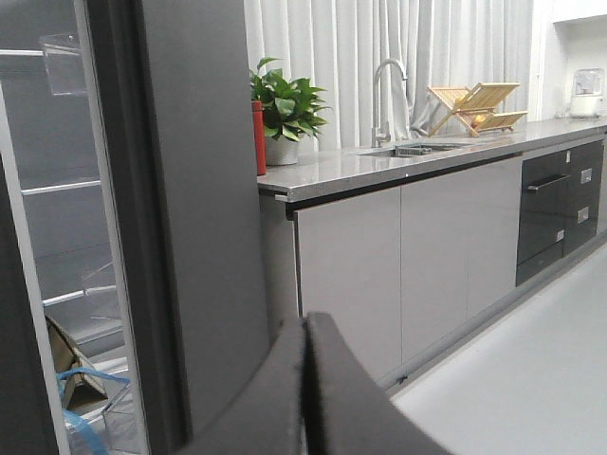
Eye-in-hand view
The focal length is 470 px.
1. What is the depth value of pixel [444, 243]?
Around 187.6 centimeters.
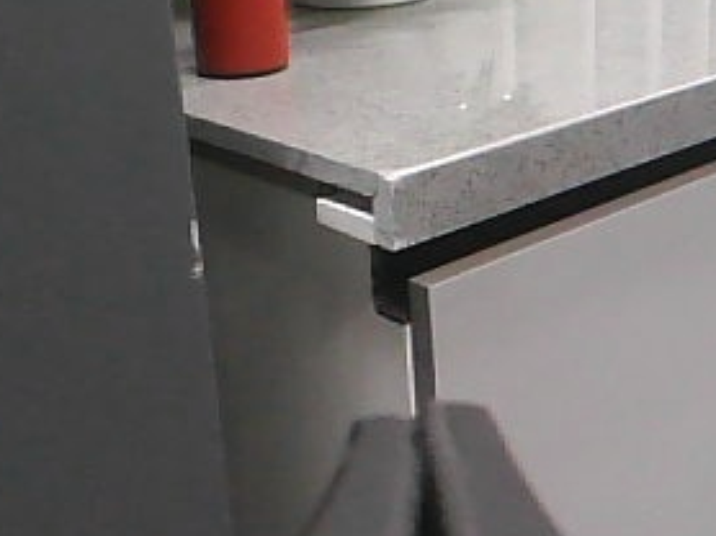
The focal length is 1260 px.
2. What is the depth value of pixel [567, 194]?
Around 81.0 centimeters.
